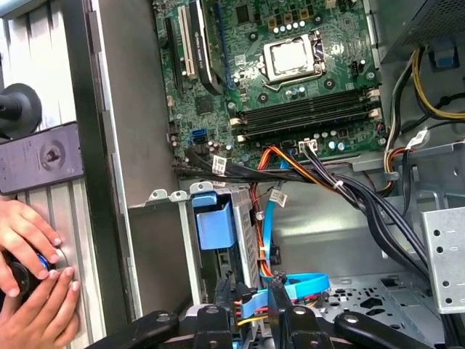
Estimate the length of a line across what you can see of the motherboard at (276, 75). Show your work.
True size ≈ 24.3 cm
Endpoints: (165, 88), (374, 64)
Size in pixels = √((374 - 165)² + (88 - 64)²) = 210 px
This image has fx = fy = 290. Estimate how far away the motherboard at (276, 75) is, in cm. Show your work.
Depth = focal length · true size / size in pixels = 290 · 24.3 / 210 = 33.6 cm
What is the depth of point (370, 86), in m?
0.308
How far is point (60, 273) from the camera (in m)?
0.402
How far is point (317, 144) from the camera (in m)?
0.319
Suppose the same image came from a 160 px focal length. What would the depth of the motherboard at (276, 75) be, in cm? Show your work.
Depth = focal length · true size / size in pixels = 160 · 24.3 / 210 = 18.5 cm
